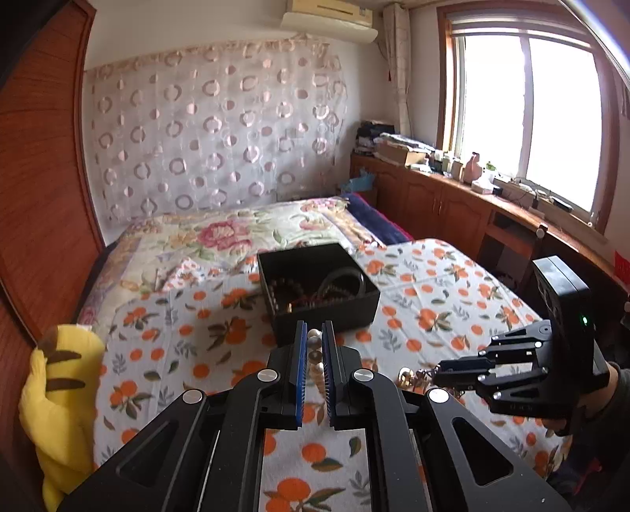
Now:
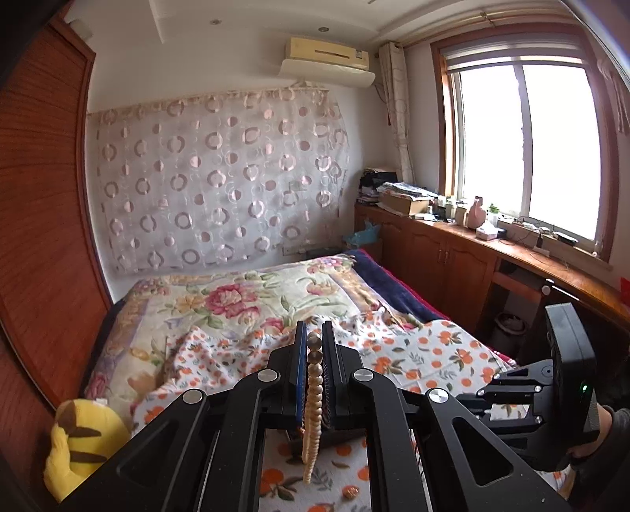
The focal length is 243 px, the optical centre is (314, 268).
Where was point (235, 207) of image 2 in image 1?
[230, 152]
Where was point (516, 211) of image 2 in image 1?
[512, 172]
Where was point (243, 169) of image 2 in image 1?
[239, 115]
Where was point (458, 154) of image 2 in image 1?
[458, 113]
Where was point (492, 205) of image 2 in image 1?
[489, 163]
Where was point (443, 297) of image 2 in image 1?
hidden
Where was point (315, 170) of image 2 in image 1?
[312, 118]
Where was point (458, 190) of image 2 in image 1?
[456, 146]
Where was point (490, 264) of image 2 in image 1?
[484, 216]
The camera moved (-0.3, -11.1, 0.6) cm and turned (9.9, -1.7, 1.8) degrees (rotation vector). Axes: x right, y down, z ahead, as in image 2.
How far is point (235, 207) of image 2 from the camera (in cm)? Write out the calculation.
Same point in image 1: (230, 152)
Lens distortion: too large to triangulate
Estimated depth ≈ 193.3 cm
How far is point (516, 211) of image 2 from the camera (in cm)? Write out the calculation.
Same point in image 1: (512, 172)
Lens distortion: too large to triangulate
Estimated depth ≈ 128.2 cm
